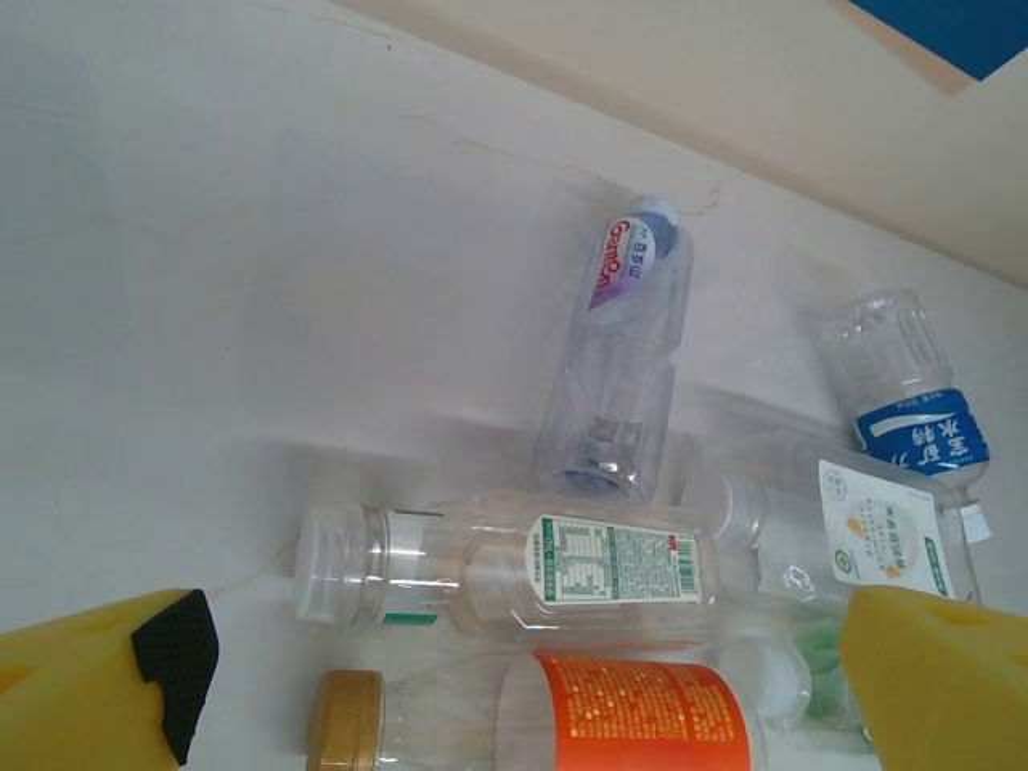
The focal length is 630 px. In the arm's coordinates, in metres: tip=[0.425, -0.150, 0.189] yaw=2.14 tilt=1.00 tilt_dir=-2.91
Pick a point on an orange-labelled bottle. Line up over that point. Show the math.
Orange-labelled bottle: at (625, 715)
Going straight down, the gripper lands at: (328, 667)
Offset right in the image ≈ 0.095 m
Offset up in the image ≈ -0.015 m
Image right, in the arm's axes = (cos(yaw), sin(yaw)) = (cos(2.14), sin(2.14)) = (-0.539, 0.842)
Image up, in the arm's axes = (-sin(yaw), cos(yaw)) = (-0.842, -0.539)
Move = offset right * image right + offset up * image up = 0.095 * (-0.539, 0.842) + (-0.015) * (-0.842, -0.539) = (-0.039, 0.088) m
Goal = tip + move = (0.425, -0.150) + (-0.039, 0.088) = (0.386, -0.062) m
Length of the move = sqrt((-0.039)^2 + 0.088^2) = 0.096 m
Lined up before the move (within 0.02 m)? 0.096 >= 0.02, so no
